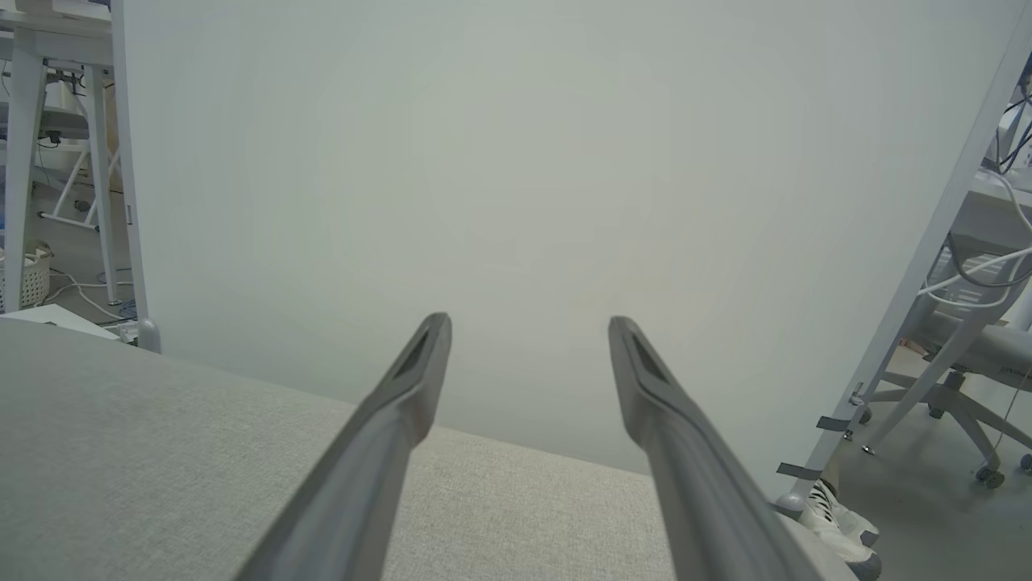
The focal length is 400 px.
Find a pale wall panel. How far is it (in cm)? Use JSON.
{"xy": [516, 160], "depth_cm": 53.0}
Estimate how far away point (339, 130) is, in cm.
56.2
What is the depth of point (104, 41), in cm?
74.2
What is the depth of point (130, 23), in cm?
57.5
